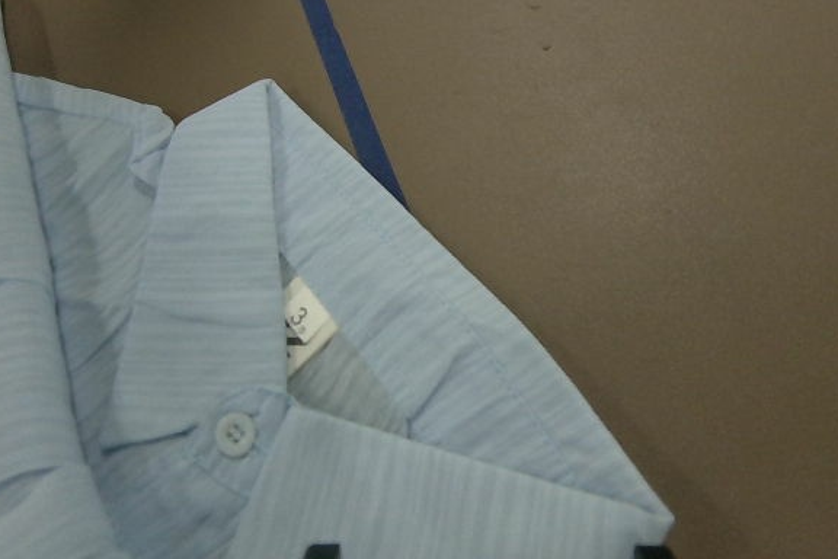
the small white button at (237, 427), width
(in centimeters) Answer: 1.2
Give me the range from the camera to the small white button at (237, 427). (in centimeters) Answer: 20.0
